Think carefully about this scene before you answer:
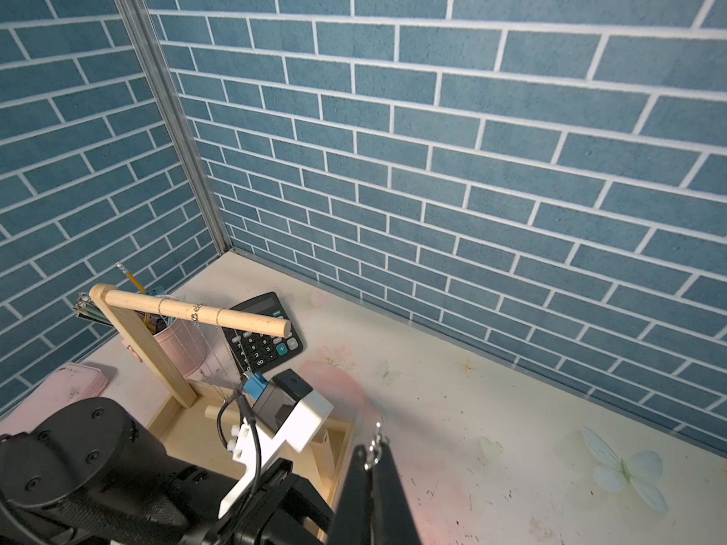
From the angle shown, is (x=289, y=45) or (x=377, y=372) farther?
(x=377, y=372)

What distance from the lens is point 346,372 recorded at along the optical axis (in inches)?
22.14

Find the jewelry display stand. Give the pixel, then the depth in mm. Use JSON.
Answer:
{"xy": [145, 349], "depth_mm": 416}

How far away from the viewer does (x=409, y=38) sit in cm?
38.5

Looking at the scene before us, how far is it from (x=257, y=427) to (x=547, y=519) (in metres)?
0.43

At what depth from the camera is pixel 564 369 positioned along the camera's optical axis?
0.55 meters

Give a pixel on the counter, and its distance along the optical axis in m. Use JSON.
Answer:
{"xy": [537, 424], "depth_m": 0.495}

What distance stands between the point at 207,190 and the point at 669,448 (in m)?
1.02

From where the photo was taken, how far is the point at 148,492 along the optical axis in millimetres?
195

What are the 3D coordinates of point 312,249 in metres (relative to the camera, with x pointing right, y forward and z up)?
(-0.116, 0.706, 0.049)

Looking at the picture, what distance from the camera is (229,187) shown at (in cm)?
73.3

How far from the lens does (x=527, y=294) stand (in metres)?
0.50

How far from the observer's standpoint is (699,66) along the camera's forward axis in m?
0.28

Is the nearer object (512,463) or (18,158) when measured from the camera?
(512,463)

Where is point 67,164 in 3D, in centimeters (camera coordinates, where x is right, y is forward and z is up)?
(-51.9, 54.1, 17.5)

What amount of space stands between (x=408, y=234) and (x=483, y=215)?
0.436ft

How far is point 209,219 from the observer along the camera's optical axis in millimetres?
803

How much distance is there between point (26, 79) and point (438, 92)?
0.62 metres

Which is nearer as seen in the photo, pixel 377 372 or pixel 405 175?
pixel 405 175
